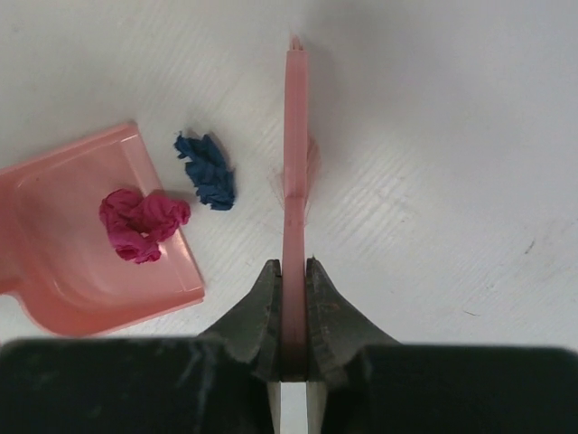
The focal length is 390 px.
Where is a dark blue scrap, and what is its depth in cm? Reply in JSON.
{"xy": [211, 176], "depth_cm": 27.3}
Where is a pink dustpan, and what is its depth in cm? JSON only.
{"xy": [86, 293], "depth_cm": 32.7}
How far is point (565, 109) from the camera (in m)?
0.256
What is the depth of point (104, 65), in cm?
26.6
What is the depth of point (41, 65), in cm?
26.8
